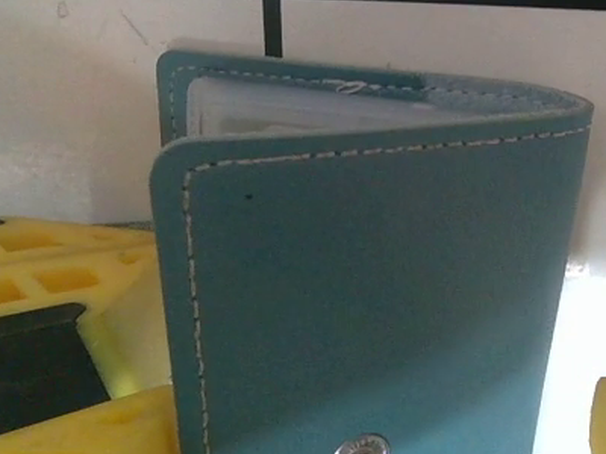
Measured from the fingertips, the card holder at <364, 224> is 3.7cm away.
